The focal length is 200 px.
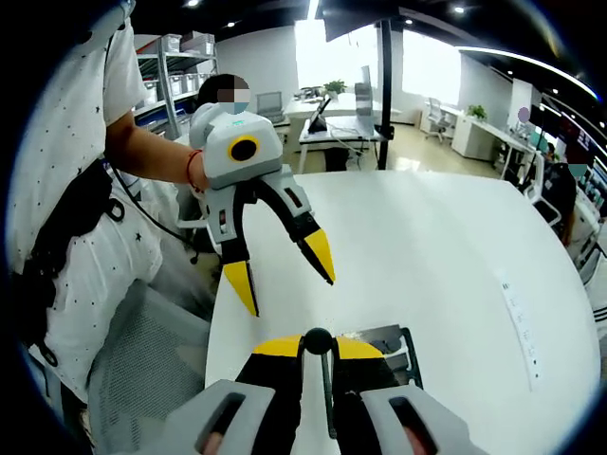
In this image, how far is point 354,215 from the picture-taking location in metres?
0.462

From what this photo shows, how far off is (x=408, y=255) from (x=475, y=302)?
6.83 inches

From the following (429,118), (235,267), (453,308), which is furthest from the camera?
(429,118)

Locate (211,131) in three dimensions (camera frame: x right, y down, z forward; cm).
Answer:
(-9.0, -9.7, 14.7)

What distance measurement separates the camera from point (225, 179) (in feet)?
0.572

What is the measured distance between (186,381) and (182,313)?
0.119 metres

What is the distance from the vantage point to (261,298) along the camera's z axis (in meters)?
0.332

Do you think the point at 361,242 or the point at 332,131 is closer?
the point at 361,242

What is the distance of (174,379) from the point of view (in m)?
0.202

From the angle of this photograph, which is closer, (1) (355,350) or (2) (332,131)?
(1) (355,350)

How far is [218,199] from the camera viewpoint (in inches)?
7.10

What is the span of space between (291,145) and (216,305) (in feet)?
9.580

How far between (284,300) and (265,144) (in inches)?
9.82

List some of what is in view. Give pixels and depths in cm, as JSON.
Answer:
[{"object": "vise", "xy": [396, 344], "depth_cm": 20.3}, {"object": "stopper", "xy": [317, 339], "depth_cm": 11.8}]

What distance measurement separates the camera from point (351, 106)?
1.661m

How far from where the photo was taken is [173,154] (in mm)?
235

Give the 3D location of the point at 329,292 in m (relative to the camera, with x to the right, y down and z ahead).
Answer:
(0.031, 0.090, 0.331)

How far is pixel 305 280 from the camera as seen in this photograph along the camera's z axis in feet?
1.154
